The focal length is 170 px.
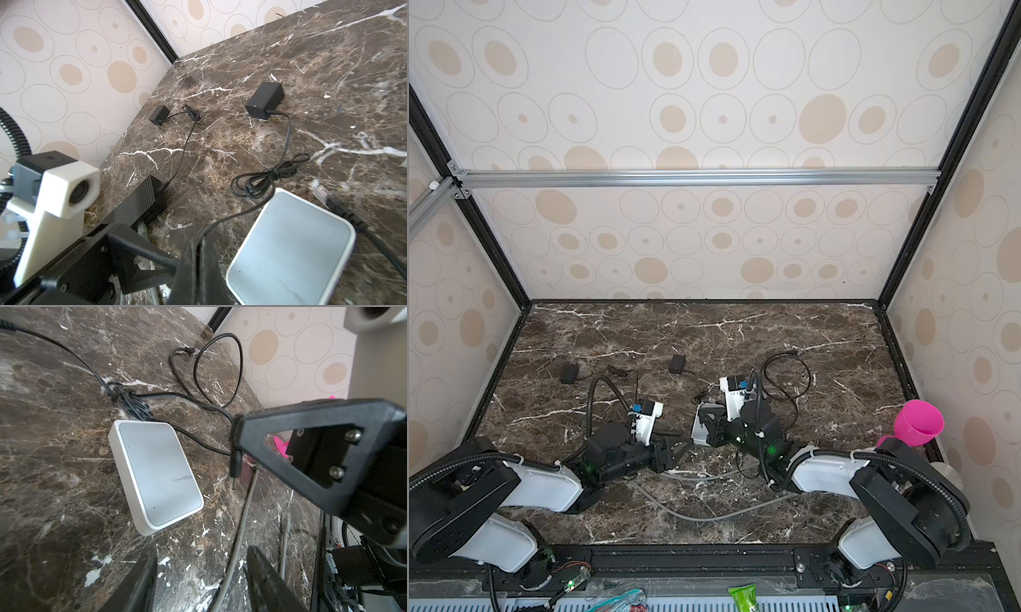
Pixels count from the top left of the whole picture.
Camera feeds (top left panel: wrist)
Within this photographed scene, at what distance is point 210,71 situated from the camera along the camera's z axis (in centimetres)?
46.2

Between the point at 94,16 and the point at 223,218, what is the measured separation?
0.703 metres

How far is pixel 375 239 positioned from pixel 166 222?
9.44 inches

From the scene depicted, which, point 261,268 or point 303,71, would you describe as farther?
point 303,71

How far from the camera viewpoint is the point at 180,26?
61.1cm

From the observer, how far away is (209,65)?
1.592ft

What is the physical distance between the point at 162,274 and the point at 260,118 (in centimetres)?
23.4

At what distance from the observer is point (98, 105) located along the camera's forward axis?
23.09 inches

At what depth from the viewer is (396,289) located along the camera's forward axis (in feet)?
0.407

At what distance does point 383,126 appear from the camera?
17.8cm

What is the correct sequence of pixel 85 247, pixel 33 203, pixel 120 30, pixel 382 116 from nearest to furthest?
pixel 33 203, pixel 85 247, pixel 382 116, pixel 120 30

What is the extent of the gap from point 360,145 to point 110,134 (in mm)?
675

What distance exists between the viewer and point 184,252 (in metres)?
0.081

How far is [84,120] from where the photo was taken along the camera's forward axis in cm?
56.2

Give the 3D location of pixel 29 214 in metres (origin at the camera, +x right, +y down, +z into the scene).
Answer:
(-0.117, 0.039, 0.112)

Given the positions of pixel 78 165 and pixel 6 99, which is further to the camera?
pixel 6 99

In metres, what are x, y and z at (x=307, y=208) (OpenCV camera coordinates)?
(0.095, 0.048, 0.159)
